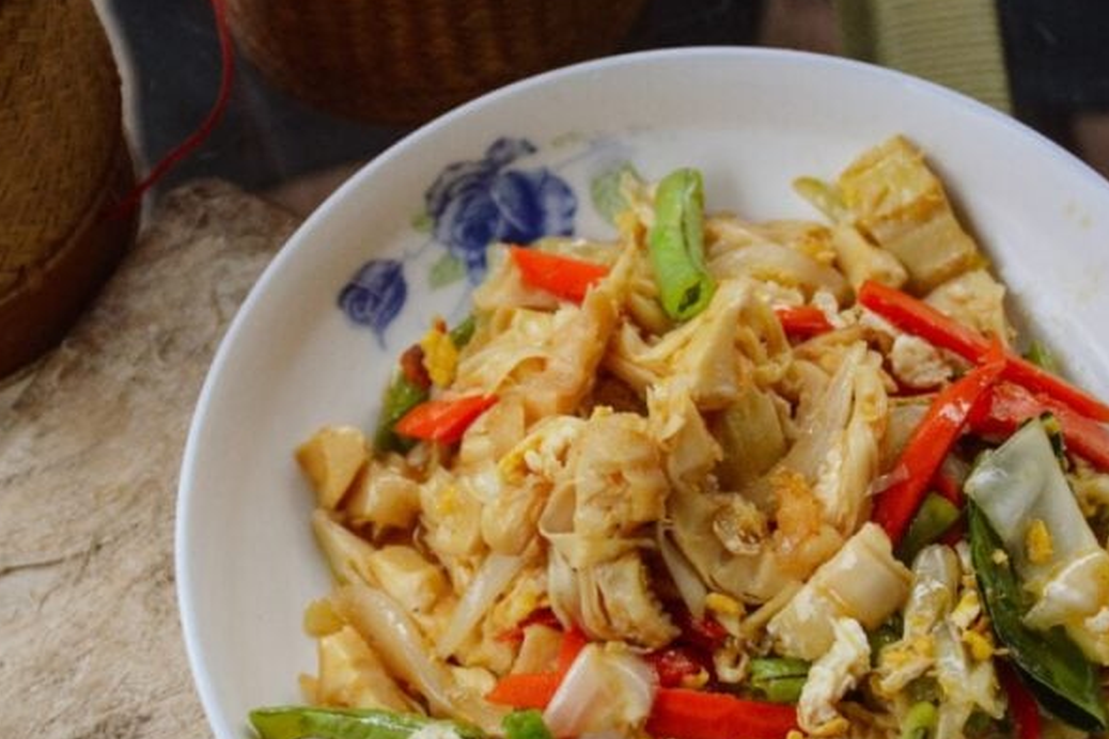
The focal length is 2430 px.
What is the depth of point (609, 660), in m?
0.438
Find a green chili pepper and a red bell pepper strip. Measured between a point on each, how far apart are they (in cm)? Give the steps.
Green chili pepper: pixel (352, 732), depth ≈ 45.1 cm
Red bell pepper strip: pixel (670, 711), depth ≈ 43.7 cm
Difference in the image plane ≈ 5.8 cm
Depth difference = 45.1 - 43.7 = 1.4 cm
Total distance = sqrt(difference in the image plane^2 + depth difference^2) = sqrt(5.8^2 + 1.4^2) = 6.0 cm
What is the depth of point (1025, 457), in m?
0.444
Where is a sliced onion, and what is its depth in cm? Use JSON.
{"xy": [412, 655], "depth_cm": 46.8}
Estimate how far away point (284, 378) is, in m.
0.505
